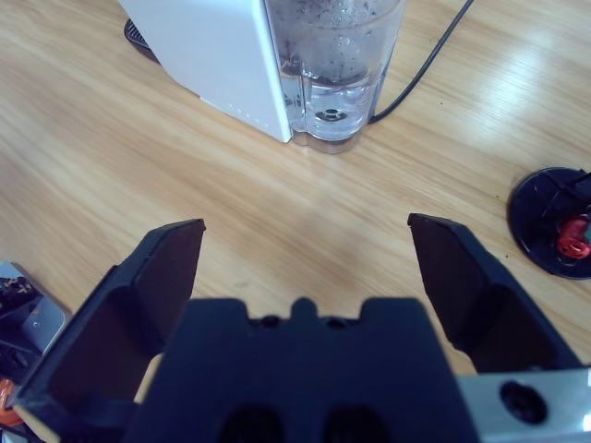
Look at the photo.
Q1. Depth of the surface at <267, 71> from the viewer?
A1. about 20.8 cm

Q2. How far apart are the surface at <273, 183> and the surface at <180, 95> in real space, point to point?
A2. about 16.8 cm

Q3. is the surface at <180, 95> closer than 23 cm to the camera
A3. no

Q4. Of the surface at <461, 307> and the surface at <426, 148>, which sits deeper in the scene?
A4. the surface at <426, 148>

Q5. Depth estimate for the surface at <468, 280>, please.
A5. about 8.1 cm

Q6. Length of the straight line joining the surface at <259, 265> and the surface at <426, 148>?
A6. about 21.5 cm

